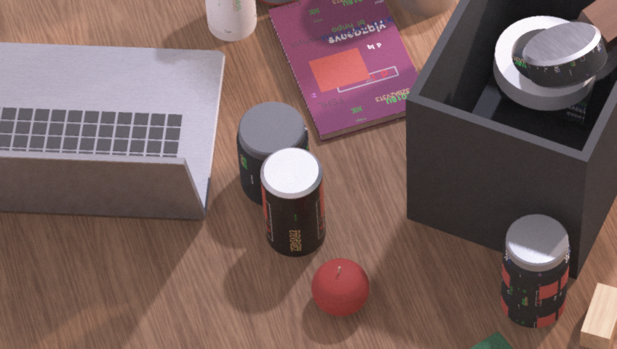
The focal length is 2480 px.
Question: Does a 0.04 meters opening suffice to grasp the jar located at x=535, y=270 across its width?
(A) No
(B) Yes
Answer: (A) No

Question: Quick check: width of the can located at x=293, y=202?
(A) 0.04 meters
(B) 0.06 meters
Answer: (B) 0.06 meters

